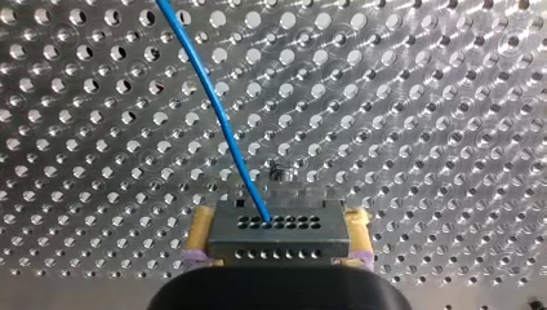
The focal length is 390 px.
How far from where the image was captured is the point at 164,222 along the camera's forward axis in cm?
28.5

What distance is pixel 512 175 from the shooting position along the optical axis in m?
0.264

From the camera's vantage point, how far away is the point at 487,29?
222 mm

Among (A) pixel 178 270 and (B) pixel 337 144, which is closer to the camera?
(B) pixel 337 144

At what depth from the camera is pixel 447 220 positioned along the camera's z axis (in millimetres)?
282

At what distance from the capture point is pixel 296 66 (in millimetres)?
233

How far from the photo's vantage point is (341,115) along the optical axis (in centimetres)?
24.7

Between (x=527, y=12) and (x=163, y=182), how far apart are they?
0.806 ft

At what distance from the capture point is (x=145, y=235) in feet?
0.954

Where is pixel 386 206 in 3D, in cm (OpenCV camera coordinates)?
(7.9, 2.9, 27.7)

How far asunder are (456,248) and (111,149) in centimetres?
25.8

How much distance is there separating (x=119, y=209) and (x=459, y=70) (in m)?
0.244

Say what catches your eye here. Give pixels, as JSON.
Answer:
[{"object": "connector", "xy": [278, 231]}]

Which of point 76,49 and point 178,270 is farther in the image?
point 178,270

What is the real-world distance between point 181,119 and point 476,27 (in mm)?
183

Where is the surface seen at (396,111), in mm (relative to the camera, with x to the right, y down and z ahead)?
(77, -34, 245)

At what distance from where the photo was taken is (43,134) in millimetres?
255

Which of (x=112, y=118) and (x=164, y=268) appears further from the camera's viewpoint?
(x=164, y=268)
